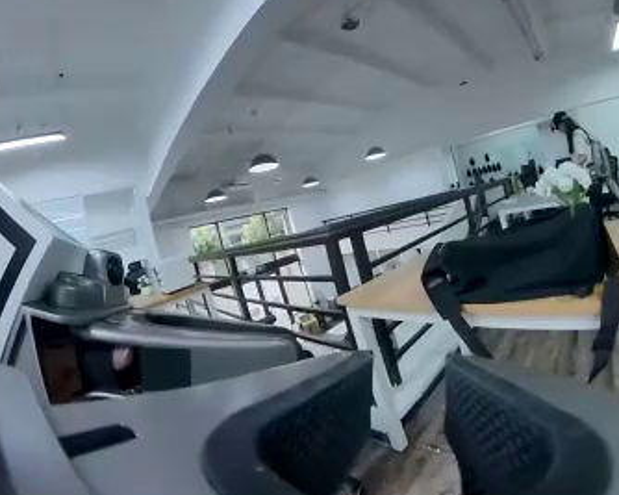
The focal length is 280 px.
What's the range from the camera to the point at (x=273, y=78) (feet)? Just the number.
13.5
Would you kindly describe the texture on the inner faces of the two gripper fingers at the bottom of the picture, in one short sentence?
They have a dark, raised, grid-like texture.
Tell me how far into the scene the point at (x=556, y=228) sits, measured from the camera. Give it in feet. Just the number.
1.4
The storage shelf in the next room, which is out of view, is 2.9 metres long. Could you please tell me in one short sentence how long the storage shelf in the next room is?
The storage shelf is 2.9 metres long.
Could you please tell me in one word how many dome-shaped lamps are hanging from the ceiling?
Four
Depth of the bag at (x=529, y=256) from the viewer (feet)? Just the number.
1.6
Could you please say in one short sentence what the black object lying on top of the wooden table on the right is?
It is a black fabric bag.
